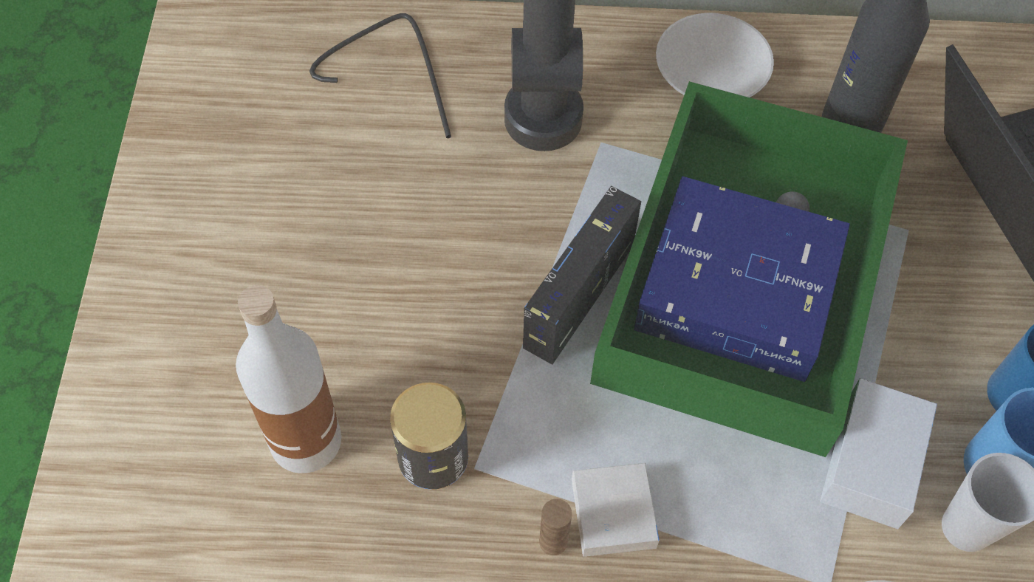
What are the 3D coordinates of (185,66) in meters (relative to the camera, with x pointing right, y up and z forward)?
(-0.419, 0.284, 1.527)

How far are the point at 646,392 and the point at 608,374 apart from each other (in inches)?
1.80

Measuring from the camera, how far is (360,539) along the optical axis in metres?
1.225

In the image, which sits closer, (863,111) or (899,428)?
(899,428)

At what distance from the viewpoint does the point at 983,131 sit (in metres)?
1.319

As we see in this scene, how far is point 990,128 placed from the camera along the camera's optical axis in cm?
129.0

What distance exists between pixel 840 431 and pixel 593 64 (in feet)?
1.914

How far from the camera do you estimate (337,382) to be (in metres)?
1.312

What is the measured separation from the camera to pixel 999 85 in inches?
60.17

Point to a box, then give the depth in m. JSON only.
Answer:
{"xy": [580, 275], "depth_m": 1.271}

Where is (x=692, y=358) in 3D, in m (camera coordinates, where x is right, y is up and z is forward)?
(0.193, -0.074, 1.326)

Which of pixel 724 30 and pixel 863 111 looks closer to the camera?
pixel 863 111

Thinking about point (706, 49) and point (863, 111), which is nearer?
point (863, 111)

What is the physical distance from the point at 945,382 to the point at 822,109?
15.17 inches

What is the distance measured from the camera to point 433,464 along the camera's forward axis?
1.187 meters

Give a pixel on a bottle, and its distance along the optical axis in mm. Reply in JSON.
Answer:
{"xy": [286, 386], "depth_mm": 1092}

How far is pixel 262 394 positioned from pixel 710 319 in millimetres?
478

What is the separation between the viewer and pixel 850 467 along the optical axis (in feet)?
3.970

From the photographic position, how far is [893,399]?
1.248 meters
